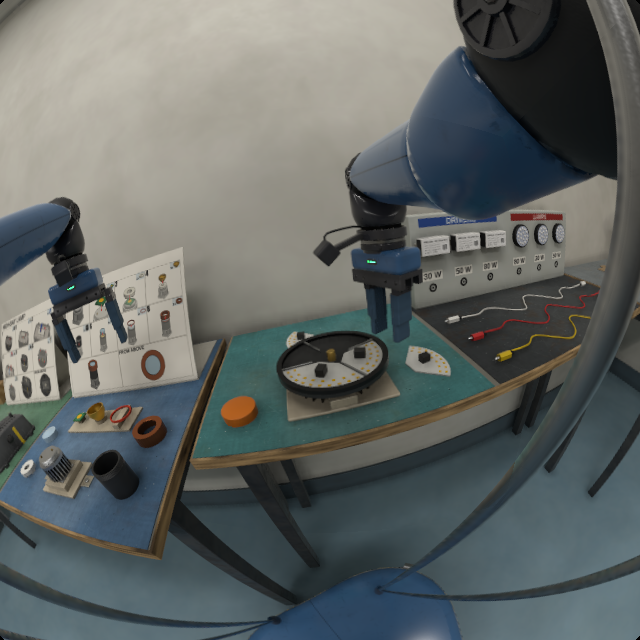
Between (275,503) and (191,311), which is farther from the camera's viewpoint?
(191,311)

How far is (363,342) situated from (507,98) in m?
0.426

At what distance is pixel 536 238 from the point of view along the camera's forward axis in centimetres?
62.4

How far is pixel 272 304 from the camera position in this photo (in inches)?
28.06

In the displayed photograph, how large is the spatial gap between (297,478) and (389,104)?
1239mm

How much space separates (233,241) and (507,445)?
143.9 centimetres

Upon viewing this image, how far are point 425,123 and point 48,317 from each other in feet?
3.160

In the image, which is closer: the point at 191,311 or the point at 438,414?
the point at 438,414

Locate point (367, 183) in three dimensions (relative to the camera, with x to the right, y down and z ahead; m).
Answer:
(0.047, -0.134, 0.241)

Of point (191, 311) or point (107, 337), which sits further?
point (191, 311)

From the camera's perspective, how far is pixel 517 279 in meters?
0.676

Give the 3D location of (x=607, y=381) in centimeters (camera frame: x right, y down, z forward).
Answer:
(192.2, 41.1, 103.7)

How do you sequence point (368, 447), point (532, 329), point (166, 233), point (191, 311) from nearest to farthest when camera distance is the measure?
point (532, 329)
point (166, 233)
point (191, 311)
point (368, 447)

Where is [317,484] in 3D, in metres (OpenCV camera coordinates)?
(-0.011, 0.696, 1.001)

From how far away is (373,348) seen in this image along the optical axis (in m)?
0.441

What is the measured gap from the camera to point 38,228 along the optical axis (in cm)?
18.9

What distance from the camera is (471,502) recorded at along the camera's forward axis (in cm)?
80.9

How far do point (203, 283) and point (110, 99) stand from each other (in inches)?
25.86

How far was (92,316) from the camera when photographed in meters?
0.526

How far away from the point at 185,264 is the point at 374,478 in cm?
110.6

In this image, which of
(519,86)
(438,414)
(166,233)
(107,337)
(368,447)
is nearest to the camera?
(519,86)

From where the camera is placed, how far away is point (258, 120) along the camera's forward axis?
1.750 ft

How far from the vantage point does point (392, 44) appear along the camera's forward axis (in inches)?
18.45
